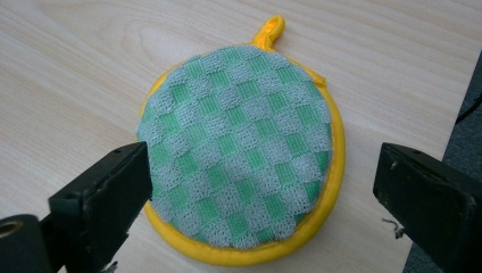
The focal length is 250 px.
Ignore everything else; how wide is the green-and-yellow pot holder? 10.9cm
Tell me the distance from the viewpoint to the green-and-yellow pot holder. 12.3cm
